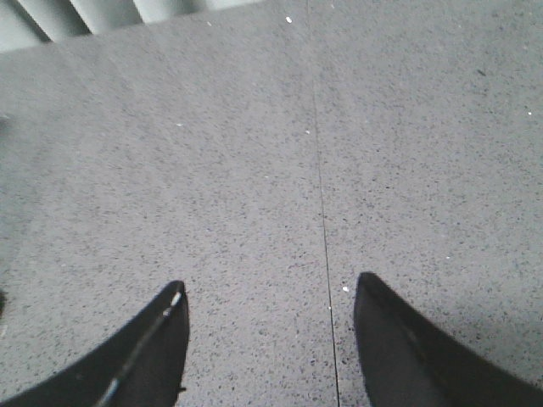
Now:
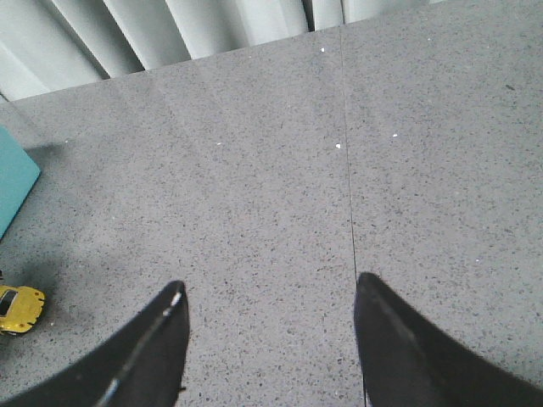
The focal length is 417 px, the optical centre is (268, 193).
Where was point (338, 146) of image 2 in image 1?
[307, 131]
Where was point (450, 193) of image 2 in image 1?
[421, 186]
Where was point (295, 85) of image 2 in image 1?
[261, 60]
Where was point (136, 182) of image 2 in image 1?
[89, 167]
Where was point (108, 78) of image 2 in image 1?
[49, 41]
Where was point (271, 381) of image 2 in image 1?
[244, 385]
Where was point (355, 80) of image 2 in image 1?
[324, 57]
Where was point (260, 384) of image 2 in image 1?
[233, 387]
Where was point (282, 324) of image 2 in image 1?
[254, 325]
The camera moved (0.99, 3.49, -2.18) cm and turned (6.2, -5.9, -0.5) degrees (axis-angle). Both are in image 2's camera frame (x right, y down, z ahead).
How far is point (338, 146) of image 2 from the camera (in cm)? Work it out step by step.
Same point in image 1: (307, 131)
Lens distortion: small
Without the rotation = (307, 131) rotated by (-6.2, 5.9, 0.5) degrees = (351, 177)
Parallax in y = 177 - 146 = 31 px
Pixels from centre = 177 - 193 = -16 px
Depth = (focal length * move down - pixels from centre * move ahead) / parallax = (417 * 3.49 - (-16) * (-2.18)) / 31 = (1455.33 - 34.88) / 31 = 1420.45 / 31 = 45.8 cm
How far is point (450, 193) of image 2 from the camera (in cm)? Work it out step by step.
Same point in image 1: (421, 186)
Lens distortion: small
Without the rotation = (421, 186) rotated by (-6.2, 5.9, 0.5) degrees = (473, 234)
Parallax in y = 234 - 193 = 41 px
Pixels from centre = 234 - 193 = 41 px
Depth = (focal length * move down - pixels from centre * move ahead) / parallax = (417 * 3.49 - 41 * (-2.18)) / 41 = (1455.33 - (-89.38)) / 41 = 1544.71 / 41 = 37.7 cm
